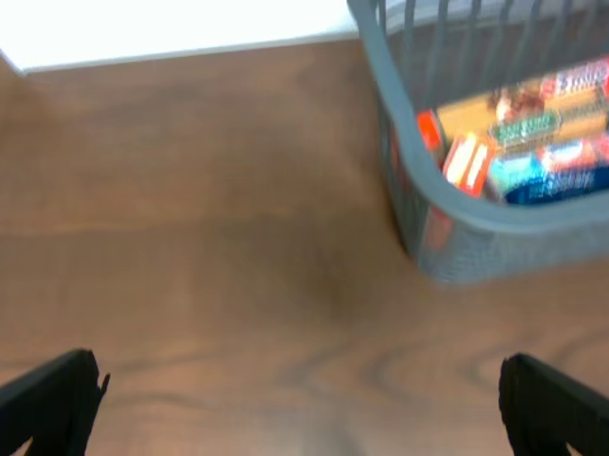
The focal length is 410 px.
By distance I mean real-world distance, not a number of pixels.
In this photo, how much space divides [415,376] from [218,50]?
633 millimetres

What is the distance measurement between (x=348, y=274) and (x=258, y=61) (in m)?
0.434

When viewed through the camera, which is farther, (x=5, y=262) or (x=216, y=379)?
(x=5, y=262)

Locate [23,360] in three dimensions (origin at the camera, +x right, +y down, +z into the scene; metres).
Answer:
(-0.369, 0.174, 0.529)

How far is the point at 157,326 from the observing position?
0.533 m

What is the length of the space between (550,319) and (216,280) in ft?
1.367

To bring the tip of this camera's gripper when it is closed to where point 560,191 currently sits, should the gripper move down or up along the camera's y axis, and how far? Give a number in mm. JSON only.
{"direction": "up", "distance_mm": 69}

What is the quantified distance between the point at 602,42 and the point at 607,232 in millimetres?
276

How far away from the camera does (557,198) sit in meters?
0.398

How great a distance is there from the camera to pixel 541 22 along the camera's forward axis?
46.4 cm

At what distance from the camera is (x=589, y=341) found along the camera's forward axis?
47.4 cm

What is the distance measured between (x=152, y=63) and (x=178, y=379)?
0.573 m

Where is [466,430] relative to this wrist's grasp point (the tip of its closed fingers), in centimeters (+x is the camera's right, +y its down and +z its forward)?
(17.8, 18.6, 35.1)

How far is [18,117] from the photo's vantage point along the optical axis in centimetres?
73.5

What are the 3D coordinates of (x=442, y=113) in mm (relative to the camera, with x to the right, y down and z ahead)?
(167, -140, 503)

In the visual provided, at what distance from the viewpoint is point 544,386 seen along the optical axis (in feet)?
0.257

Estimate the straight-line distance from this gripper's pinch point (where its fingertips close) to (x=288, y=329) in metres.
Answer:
0.430

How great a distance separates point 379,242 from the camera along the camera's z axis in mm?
556

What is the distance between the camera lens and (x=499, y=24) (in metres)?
0.456

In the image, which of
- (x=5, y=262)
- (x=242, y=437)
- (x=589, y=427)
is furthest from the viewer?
(x=5, y=262)

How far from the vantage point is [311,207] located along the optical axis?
0.591 metres

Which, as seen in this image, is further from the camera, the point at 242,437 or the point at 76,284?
the point at 76,284

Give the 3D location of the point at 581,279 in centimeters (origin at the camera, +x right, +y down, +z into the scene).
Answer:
(34.0, 6.3, 50.6)

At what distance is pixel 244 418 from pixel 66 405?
1.418 ft

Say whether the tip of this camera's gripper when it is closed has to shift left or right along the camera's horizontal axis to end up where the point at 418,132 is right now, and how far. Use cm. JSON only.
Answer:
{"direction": "right", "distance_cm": 8.6}

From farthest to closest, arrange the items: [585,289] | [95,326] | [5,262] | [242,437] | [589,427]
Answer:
1. [5,262]
2. [95,326]
3. [585,289]
4. [242,437]
5. [589,427]

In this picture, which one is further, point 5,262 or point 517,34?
point 5,262
